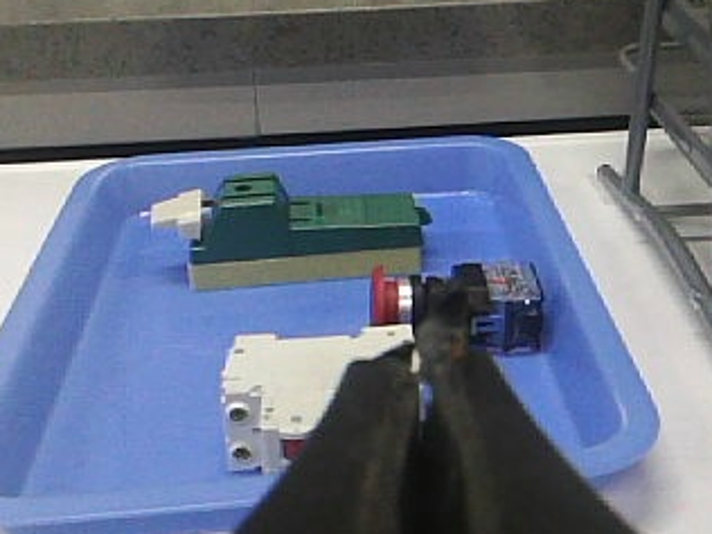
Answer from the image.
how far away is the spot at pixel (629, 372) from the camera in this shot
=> It's 43.5 cm away.
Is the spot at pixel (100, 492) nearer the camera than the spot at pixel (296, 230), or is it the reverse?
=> Looks like the spot at pixel (100, 492).
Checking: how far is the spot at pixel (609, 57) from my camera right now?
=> Around 73.3 cm.
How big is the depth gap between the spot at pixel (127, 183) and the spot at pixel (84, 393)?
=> Around 15.9 cm deeper.
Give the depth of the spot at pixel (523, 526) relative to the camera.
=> I'd say 8.4 cm.
